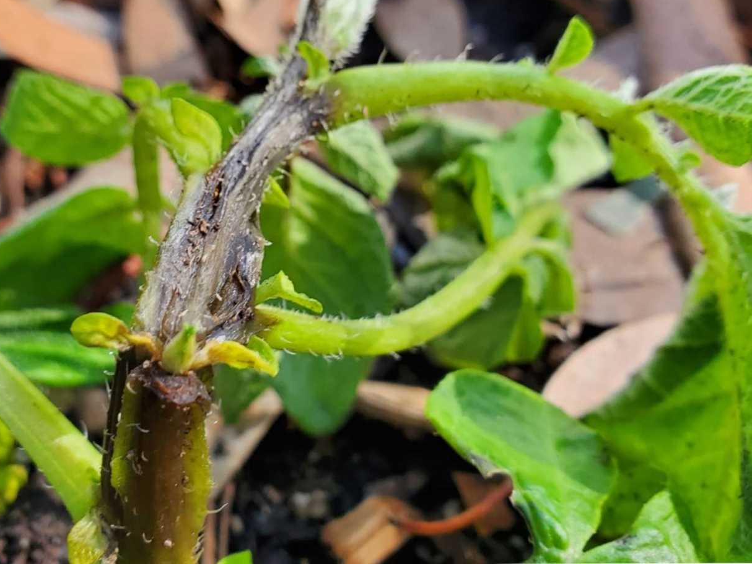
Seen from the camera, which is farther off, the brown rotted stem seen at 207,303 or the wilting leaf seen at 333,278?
the wilting leaf
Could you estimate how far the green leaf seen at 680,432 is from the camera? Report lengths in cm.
22.0 cm
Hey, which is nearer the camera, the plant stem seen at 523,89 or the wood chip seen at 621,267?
the plant stem
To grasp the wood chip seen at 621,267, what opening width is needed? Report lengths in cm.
2.2 cm
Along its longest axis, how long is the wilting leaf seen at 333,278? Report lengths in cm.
4.6 cm
